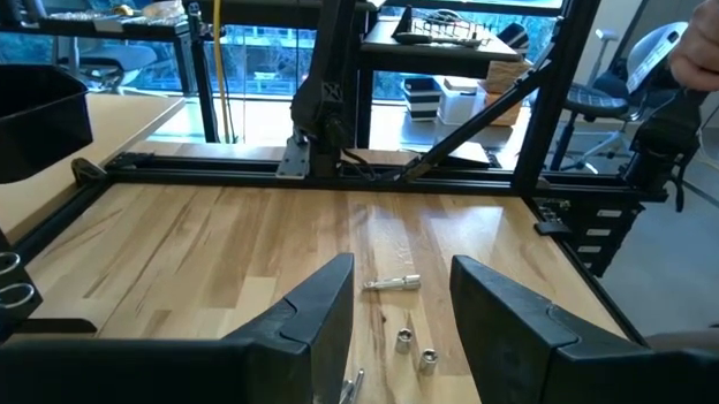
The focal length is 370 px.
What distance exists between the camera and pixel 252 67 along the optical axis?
320.1cm

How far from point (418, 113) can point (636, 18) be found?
1.620 meters

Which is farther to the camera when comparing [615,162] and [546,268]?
[615,162]

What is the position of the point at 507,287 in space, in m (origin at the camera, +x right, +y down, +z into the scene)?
(0.032, 0.019, 0.081)

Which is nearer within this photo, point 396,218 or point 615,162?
point 396,218

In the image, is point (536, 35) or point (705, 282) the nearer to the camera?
point (705, 282)

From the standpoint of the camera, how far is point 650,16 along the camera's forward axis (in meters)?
2.279

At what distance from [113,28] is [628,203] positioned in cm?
199.5

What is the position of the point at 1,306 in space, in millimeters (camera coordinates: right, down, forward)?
(-298, 87, 306)

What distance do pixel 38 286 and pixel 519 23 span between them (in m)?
3.444

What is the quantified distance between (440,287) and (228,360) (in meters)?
0.465

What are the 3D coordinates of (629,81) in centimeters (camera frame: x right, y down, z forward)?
(125.3, -56.1, 172.1)

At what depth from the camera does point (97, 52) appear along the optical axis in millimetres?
2603

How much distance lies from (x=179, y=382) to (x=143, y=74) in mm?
3534

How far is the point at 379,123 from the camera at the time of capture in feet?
10.571

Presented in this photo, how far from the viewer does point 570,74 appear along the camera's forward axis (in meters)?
0.565

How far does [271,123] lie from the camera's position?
2.948 metres

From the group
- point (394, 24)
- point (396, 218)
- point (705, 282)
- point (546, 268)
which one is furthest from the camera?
point (705, 282)

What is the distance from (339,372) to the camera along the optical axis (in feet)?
0.274

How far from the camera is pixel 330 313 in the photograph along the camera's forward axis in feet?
0.237

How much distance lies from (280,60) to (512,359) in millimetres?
3414

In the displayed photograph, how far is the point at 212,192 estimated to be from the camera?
0.634 m

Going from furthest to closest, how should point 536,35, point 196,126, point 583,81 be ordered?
point 536,35 > point 196,126 > point 583,81
